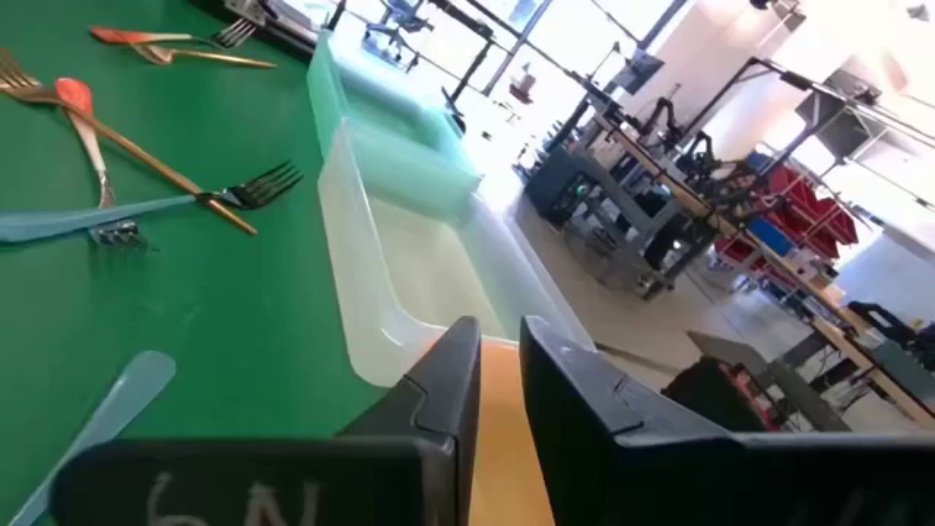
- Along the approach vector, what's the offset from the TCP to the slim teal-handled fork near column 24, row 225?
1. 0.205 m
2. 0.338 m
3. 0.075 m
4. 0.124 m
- 4
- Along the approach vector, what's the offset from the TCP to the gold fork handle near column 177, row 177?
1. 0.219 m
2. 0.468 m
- 1
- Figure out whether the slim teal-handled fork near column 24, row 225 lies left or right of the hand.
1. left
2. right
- 1
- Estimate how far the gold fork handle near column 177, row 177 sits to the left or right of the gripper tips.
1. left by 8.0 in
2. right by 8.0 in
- 1
